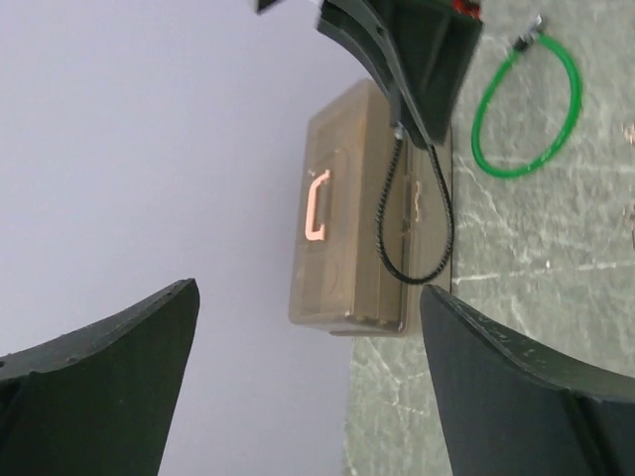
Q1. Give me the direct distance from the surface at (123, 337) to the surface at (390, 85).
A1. 0.262 m

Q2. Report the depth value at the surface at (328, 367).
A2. 0.903 m

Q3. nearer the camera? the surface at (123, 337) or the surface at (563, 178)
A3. the surface at (123, 337)

